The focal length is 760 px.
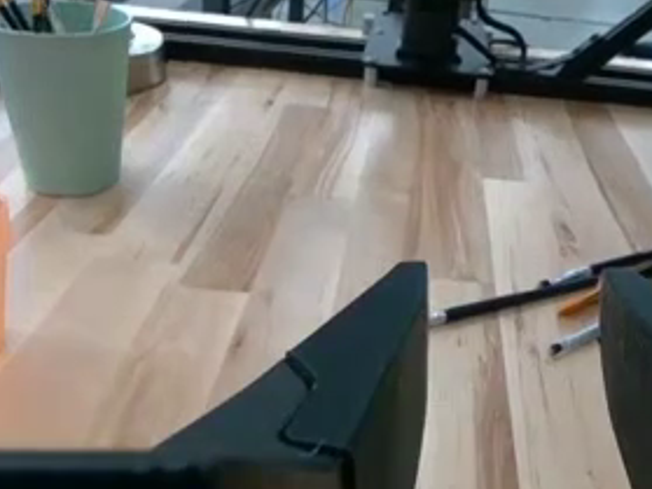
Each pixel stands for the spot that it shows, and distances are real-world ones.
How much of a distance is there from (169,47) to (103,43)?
327 mm

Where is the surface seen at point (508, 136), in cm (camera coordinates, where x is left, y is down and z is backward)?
(-15.7, -9.3, -63.5)

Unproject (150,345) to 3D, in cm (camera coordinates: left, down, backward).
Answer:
(8.1, 4.7, -38.5)

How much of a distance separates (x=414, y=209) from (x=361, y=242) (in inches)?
2.36

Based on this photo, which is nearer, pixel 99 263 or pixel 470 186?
pixel 99 263

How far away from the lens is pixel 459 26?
0.723m

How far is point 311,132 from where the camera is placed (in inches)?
24.69

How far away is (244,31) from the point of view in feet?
2.677

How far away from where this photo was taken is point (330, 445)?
0.063 m

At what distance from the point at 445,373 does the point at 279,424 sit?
1.020ft

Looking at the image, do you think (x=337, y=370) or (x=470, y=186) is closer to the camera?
(x=337, y=370)

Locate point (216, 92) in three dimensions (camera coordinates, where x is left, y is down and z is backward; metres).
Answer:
(0.097, -0.138, -0.703)

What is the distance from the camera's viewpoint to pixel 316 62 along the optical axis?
2.518 feet

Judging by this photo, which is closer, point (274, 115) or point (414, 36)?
point (274, 115)

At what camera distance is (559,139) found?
0.640 m

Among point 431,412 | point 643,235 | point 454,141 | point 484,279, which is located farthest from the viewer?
point 454,141

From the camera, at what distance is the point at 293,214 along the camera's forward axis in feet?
1.652

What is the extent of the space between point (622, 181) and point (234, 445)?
560 mm

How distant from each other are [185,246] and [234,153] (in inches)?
5.45

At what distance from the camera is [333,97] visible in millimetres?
705

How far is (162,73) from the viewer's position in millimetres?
726

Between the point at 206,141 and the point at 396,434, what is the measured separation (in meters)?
0.545

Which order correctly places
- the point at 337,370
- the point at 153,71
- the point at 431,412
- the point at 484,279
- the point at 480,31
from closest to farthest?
the point at 337,370
the point at 431,412
the point at 484,279
the point at 153,71
the point at 480,31
